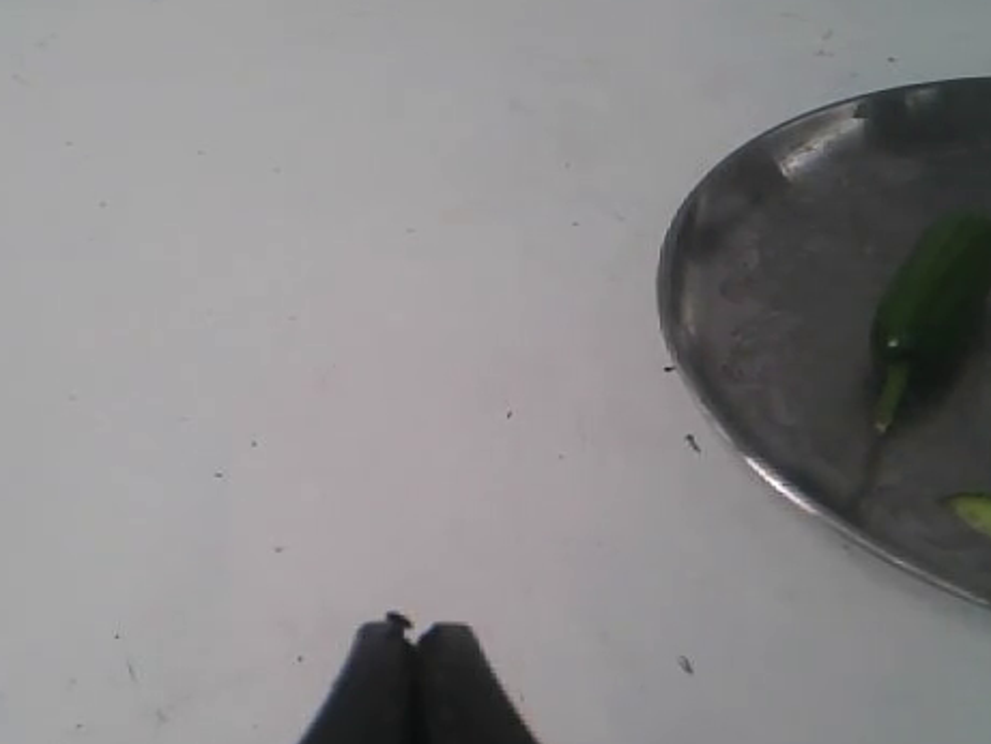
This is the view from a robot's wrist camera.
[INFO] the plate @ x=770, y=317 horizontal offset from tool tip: Right: 116 mm.
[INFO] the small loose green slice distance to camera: 270 mm.
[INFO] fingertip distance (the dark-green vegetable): 256 mm.
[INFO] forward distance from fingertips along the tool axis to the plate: 226 mm.
